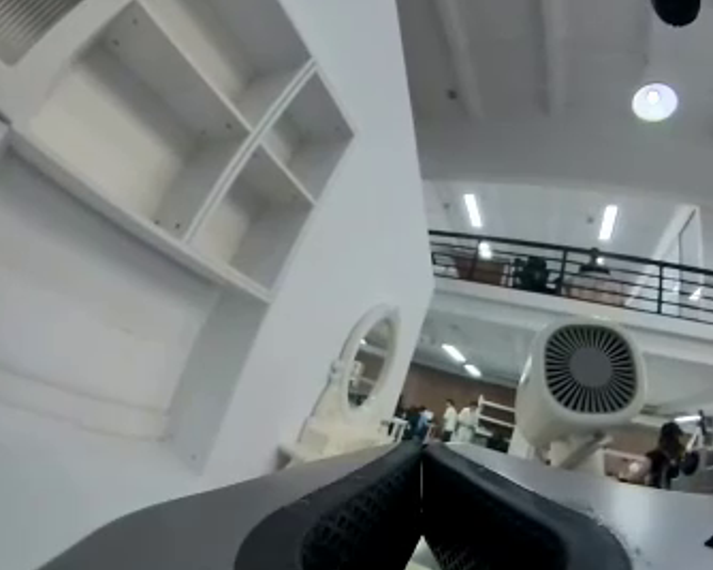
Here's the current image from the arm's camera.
Depth to point (327, 400), please. In m, please. Round it.
1.5 metres
Point (532, 18) vs point (408, 246): is the first one farther from the camera? (yes/no)
yes
Point (159, 169) is how far from the camera, in m? Round it.
0.8 metres
whether point (261, 210) is farther from the viewer than point (460, 304)
(yes/no)
no
Can you tell if point (605, 156) is more than 6 metres away from the camera? (yes/no)
no
